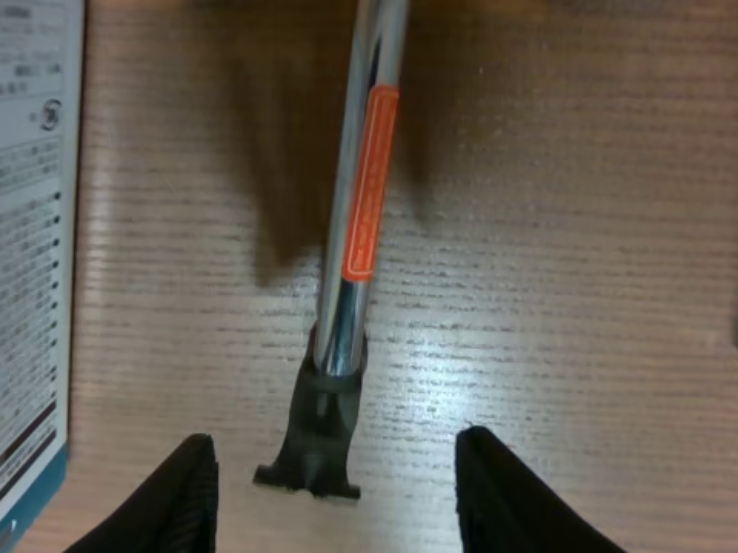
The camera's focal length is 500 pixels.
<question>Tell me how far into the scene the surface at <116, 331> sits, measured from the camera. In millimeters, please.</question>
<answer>139 mm or so.</answer>
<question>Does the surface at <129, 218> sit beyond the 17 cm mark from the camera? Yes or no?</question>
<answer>no</answer>
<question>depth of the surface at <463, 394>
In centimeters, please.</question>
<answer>14.7 cm.</answer>
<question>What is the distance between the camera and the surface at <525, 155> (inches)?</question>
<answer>4.6 in, roughly.</answer>
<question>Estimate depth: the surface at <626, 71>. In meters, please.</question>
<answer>That's 0.109 m.</answer>
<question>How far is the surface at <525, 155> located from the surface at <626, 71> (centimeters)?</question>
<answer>Approximately 2.7 cm.</answer>
